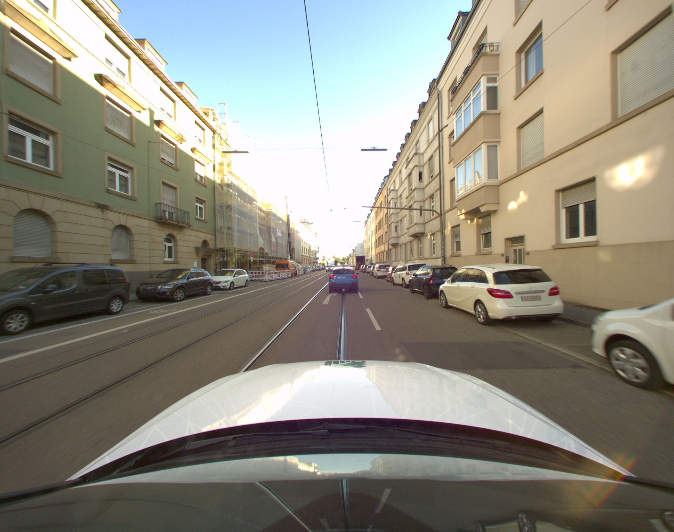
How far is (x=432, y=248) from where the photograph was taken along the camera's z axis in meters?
22.3

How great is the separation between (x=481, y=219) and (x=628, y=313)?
1225 cm

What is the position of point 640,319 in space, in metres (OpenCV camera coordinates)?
(3.75, 0.68, 3.16)

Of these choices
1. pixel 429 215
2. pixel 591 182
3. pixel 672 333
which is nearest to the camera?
pixel 672 333

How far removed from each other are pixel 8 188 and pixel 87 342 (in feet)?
29.5

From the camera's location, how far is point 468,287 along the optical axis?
7.31 m

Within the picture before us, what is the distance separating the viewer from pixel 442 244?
60.6ft

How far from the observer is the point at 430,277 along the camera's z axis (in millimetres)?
11377

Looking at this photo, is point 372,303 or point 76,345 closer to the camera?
point 76,345

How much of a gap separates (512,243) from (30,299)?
17332 millimetres

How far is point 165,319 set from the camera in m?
7.73

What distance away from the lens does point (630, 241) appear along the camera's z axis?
6746 millimetres

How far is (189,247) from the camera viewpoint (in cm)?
2006

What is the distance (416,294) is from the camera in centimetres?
1376

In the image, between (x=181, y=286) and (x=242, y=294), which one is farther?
(x=242, y=294)

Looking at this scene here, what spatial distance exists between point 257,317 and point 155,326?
103 inches

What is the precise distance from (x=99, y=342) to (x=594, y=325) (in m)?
9.18

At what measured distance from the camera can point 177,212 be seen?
18703mm

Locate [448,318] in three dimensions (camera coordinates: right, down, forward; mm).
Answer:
(3116, 1561, 7352)

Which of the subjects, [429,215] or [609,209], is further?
[429,215]

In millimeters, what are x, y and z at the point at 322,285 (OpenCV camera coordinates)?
(-1585, 1657, 20336)

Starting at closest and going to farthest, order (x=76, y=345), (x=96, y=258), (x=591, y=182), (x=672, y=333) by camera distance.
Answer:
(x=672, y=333)
(x=76, y=345)
(x=591, y=182)
(x=96, y=258)

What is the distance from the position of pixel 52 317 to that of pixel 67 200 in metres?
6.98
